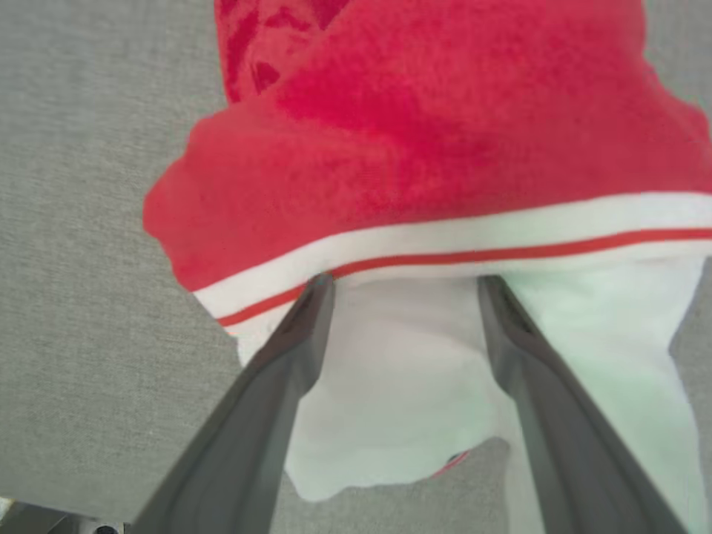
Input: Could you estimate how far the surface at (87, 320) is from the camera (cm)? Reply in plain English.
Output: Roughly 14.9 cm.
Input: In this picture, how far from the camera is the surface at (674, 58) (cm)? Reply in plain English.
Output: Somewhere near 13.4 cm.
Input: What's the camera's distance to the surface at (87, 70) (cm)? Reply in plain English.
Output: Roughly 13.5 cm.
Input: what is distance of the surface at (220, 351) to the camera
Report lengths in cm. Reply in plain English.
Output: The camera is 14.9 cm from the surface at (220, 351).
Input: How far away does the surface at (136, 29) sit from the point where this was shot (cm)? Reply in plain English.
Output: It's 13.3 cm away.
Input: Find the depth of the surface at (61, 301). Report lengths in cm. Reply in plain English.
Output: It's about 14.8 cm away.
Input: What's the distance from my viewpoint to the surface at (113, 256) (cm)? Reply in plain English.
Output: That's 14.5 cm.
